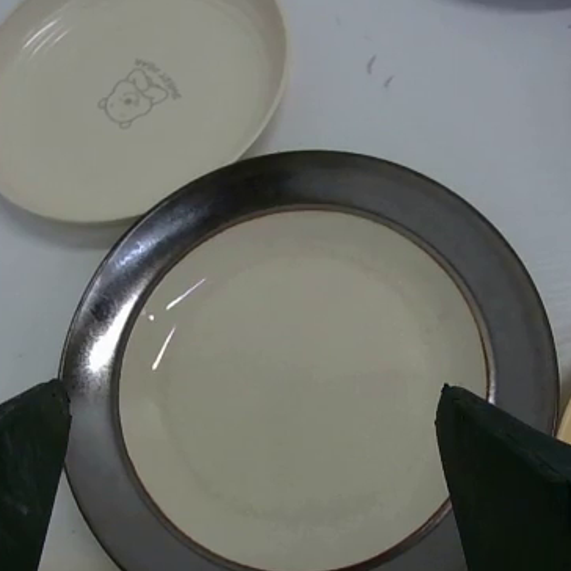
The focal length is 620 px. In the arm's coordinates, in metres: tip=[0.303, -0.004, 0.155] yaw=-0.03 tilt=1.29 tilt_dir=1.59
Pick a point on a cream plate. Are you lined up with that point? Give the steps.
Cream plate: at (132, 76)
Spot straight below the gripper: (325, 488)
Gap right in the image ≈ -0.107 m
Gap up in the image ≈ 0.249 m
Image right, in the arm's axes = (cos(yaw), sin(yaw)) = (cos(-0.03), sin(-0.03)) = (1.000, -0.030)
Image up, in the arm's axes = (-sin(yaw), cos(yaw)) = (0.030, 1.000)
Move = gap right × image right + gap up × image up = -0.107 × (1.000, -0.030) + 0.249 × (0.030, 1.000) = (-0.100, 0.252) m
Target = tip + move = (0.303, -0.004) + (-0.100, 0.252) = (0.203, 0.248) m
Distance to move = √((-0.100)² + 0.252²) = 0.271 m
Lined up (within 0.02 m)? 0.271 ≥ 0.02, so no
